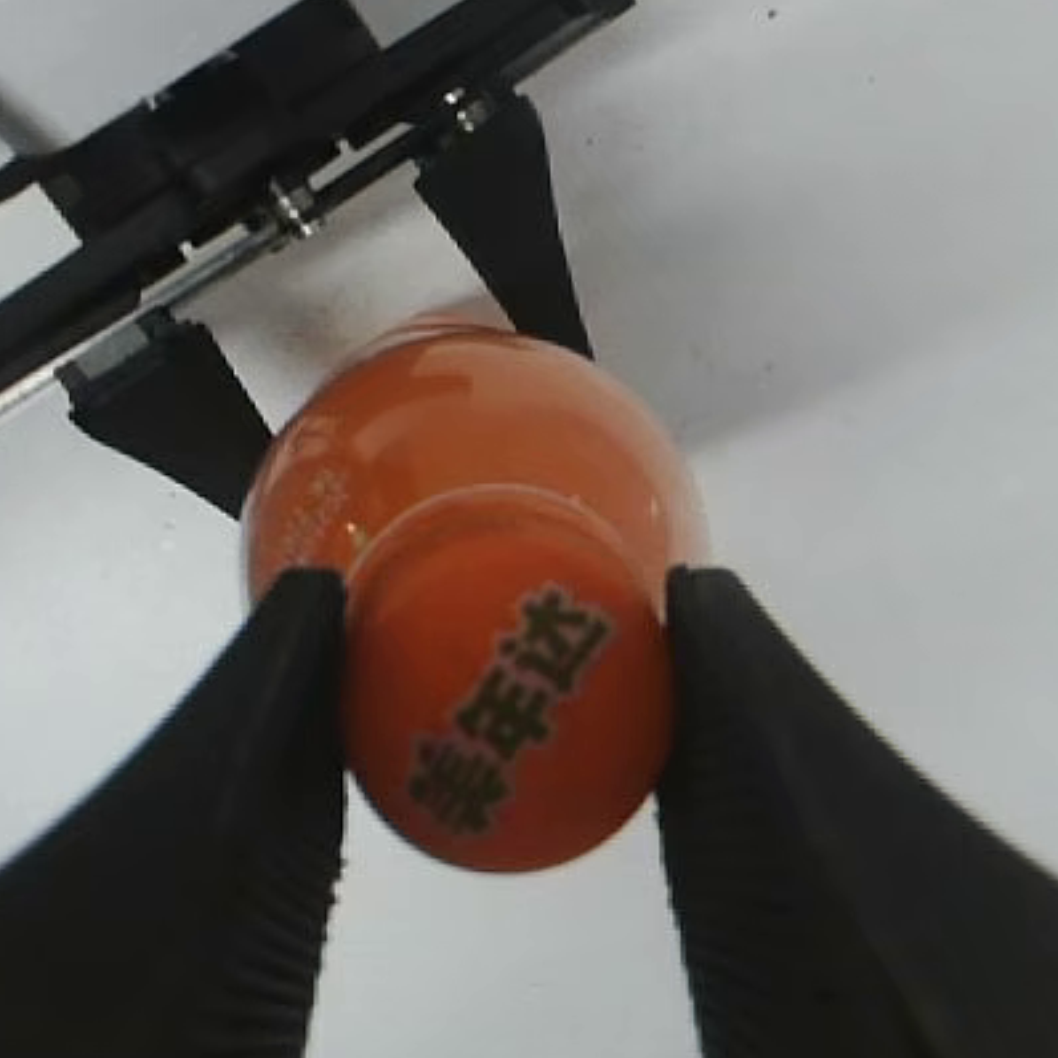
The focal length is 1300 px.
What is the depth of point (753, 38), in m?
0.343
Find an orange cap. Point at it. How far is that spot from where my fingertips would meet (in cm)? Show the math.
Where the fingertips would meet: at (510, 677), depth: about 12.1 cm
Orange cap: at (506, 711), depth: about 10.2 cm
Ahead = object depth - fingertip depth = 10.2 - 12.1 = -1.9 cm
Right of the fingertips: about 0.0 cm
Down from the fingertips: about -0.1 cm
Distance = sqrt(ahead^2 + right^2 + down^2) = sqrt((-1.9)^2 + 0.0^2 + (-0.1)^2) = 1.9 cm
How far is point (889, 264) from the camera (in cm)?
34.8
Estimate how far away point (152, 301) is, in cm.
24.3
